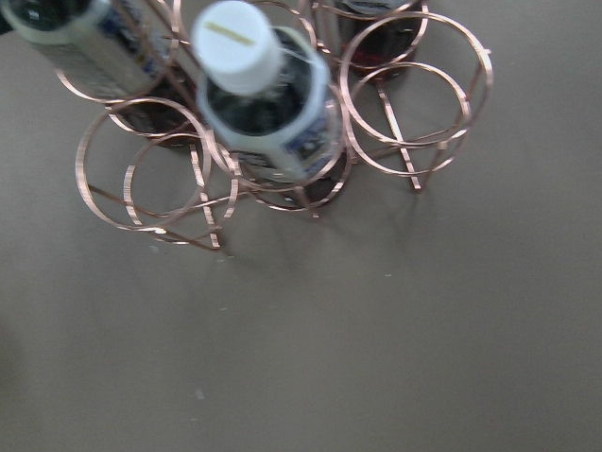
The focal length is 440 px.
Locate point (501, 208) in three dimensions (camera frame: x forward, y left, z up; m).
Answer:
(0.354, -0.161, 0.014)

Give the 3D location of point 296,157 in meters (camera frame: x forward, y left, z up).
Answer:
(0.226, 0.002, 0.035)

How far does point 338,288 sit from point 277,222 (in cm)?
7.6

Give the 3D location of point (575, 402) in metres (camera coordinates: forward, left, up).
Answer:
(0.323, -0.203, -0.131)

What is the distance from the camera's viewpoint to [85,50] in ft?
0.787

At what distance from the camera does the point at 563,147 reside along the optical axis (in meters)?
0.356

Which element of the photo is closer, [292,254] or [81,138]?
[292,254]

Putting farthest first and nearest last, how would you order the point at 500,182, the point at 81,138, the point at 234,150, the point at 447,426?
the point at 81,138 > the point at 500,182 > the point at 447,426 > the point at 234,150

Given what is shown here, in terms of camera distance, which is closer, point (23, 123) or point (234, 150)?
point (234, 150)

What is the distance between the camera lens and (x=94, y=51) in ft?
0.798

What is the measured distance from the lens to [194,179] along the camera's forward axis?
392mm

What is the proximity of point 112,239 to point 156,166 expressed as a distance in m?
0.076

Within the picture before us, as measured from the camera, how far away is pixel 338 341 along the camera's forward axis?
1.156 ft

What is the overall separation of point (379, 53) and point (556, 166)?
170 millimetres

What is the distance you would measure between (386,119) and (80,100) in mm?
288

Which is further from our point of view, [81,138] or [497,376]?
[81,138]

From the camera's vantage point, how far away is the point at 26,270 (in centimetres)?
39.8

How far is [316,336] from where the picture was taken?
1.166 ft

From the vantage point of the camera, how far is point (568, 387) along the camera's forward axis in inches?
12.83

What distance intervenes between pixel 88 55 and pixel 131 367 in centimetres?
25.0

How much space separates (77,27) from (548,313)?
366mm

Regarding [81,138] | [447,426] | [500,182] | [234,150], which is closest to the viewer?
[234,150]

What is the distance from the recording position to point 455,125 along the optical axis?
369 mm
